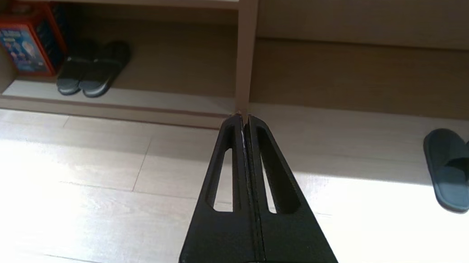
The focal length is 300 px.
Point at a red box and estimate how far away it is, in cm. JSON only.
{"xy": [21, 28], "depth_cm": 88.8}
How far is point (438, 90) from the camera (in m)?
1.034
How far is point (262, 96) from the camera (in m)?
1.040
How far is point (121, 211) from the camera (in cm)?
78.8
